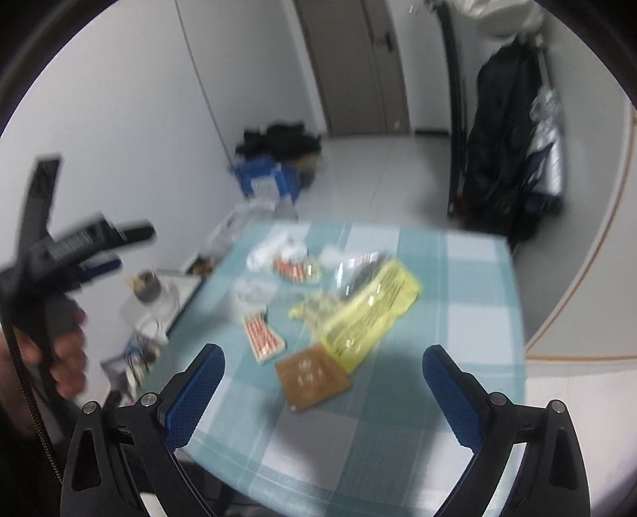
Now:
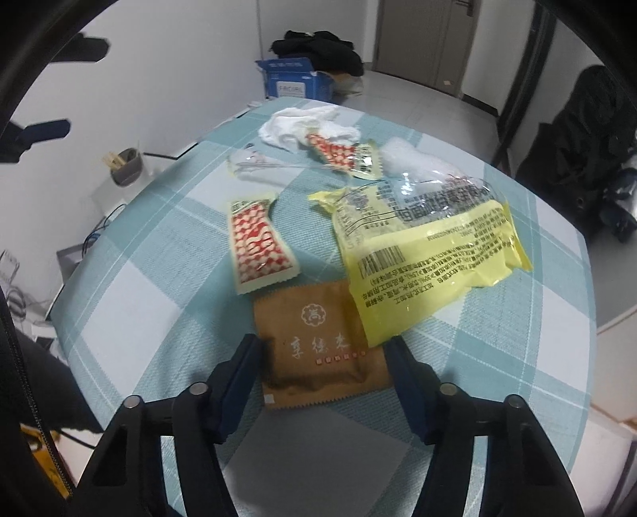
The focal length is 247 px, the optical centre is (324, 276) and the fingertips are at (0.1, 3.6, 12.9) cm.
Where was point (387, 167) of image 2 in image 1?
[324, 270]
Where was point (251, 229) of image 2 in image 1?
[257, 328]
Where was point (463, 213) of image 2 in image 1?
[372, 282]
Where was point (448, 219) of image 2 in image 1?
[365, 290]
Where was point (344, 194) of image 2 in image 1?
[305, 304]
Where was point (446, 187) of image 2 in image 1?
[359, 270]
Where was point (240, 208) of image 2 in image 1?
[248, 318]
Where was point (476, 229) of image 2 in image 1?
[383, 286]
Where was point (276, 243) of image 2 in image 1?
[271, 334]
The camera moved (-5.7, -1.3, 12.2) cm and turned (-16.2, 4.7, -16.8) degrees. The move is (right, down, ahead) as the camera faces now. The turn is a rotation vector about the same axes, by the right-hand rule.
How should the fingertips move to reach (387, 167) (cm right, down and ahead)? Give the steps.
In image 1: (324, 270)
Lens distortion: too large to triangulate
Depth ≈ 17.1 cm
Right of the camera ≈ 4.9 cm
Down from the camera ≈ -8.4 cm
From the fingertips = (right, down, depth) − fingertips = (4.9, -8.4, 17.1) − (0.1, 3.6, 12.9) = (4.8, -12.0, 4.2) cm
Is that point where the fingertips would close? no
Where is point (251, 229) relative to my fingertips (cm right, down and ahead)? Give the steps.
In image 1: (257, 328)
Lens distortion: too large to triangulate
Depth ≈ 14.2 cm
Right of the camera ≈ -4.4 cm
Down from the camera ≈ -2.8 cm
From the fingertips = (right, down, depth) − fingertips = (-4.4, -2.8, 14.2) − (0.1, 3.6, 12.9) = (-4.5, -6.4, 1.3) cm
Is that point where the fingertips would close? no
